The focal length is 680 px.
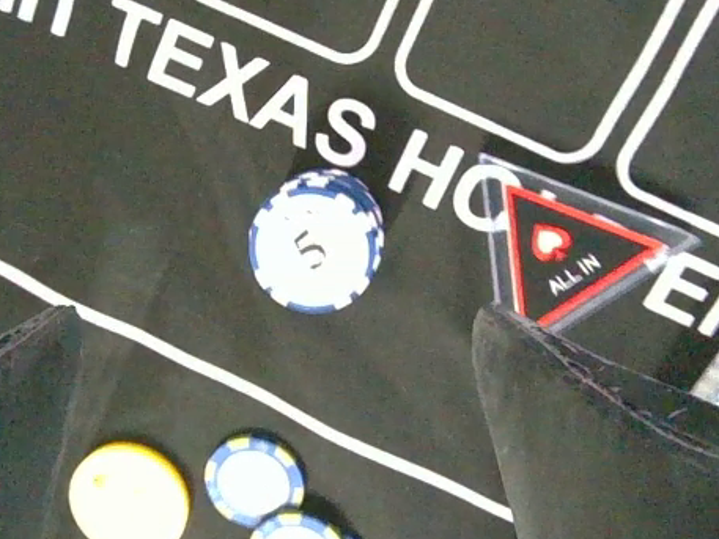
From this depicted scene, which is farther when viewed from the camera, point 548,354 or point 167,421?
point 167,421

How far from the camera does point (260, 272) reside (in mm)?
215

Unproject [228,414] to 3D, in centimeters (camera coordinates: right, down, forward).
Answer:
(-5.2, 5.7, 26.4)

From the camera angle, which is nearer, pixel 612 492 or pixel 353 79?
pixel 612 492

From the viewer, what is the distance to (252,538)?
27.4 cm

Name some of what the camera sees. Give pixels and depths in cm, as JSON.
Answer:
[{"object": "red-black triangle marker", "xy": [568, 256], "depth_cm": 22.8}, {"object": "yellow disc", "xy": [129, 498], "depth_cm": 27.3}]

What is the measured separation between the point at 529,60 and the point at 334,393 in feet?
0.444

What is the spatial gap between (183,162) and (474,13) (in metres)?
0.110

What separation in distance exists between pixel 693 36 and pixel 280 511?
0.727ft

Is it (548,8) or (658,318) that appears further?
(658,318)

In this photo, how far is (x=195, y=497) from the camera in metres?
0.276

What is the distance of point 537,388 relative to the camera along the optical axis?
115 millimetres

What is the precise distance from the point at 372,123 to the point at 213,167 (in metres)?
0.058

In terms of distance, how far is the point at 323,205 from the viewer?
208 millimetres

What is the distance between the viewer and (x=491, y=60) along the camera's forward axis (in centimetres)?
22.1

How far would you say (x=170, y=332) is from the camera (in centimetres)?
25.6

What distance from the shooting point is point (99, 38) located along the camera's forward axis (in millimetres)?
225

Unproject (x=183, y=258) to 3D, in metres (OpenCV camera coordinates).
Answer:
(-0.066, -0.004, 0.247)
